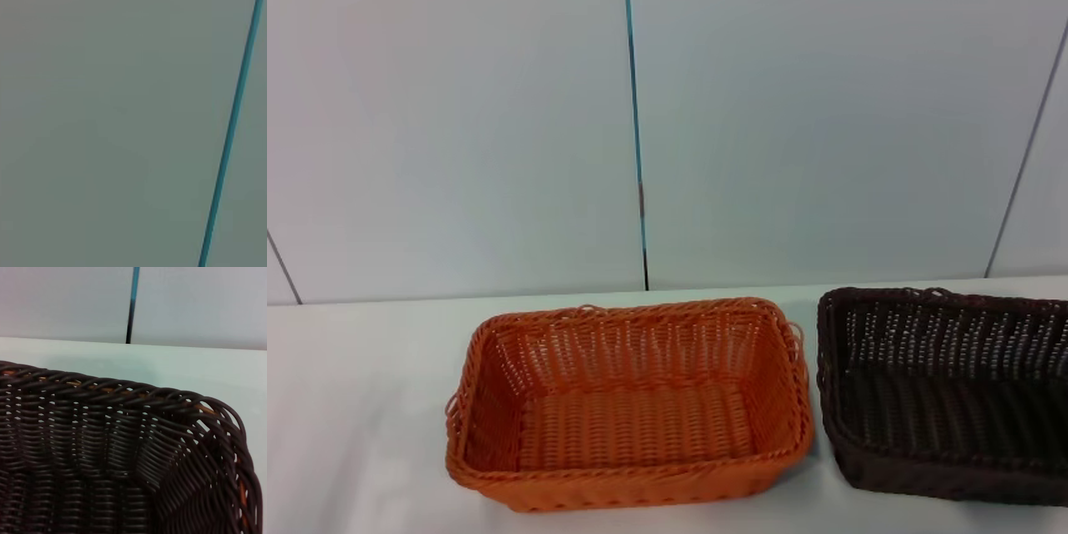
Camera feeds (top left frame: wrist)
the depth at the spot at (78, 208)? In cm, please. 46.3 cm
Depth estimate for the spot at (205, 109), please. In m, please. 0.452 m
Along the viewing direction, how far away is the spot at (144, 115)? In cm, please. 45.7 cm
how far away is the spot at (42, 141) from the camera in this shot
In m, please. 0.465 m
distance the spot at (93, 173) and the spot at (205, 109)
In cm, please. 7.4 cm
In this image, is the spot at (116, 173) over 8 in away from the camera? Yes
